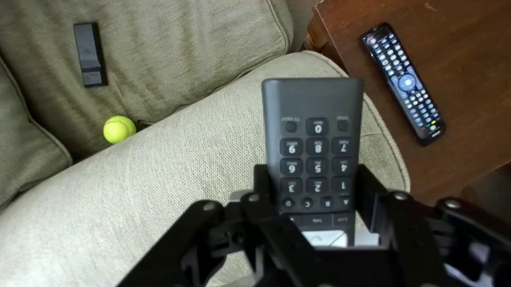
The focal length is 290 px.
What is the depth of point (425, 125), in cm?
46.8
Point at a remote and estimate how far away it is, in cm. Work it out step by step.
Location: (380, 40)
Endpoints: (374, 28), (436, 138)
Apparent span = √((436 − 374)² + (138 − 28)²) = 126 px
Actual span ≈ 20.4 cm
Depth = focal length × actual span ÷ apparent span = 290 × 20.4 ÷ 126 = 47.0 cm
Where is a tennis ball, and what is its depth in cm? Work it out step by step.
Location: (119, 128)
Endpoints: (104, 135), (132, 120)
Apparent span = √((132 − 104)² + (135 − 120)²) = 32 px
Actual span ≈ 6.4 cm
Depth = focal length × actual span ÷ apparent span = 290 × 6.4 ÷ 32 = 58.0 cm
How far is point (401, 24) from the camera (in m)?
0.470
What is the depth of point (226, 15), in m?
0.593
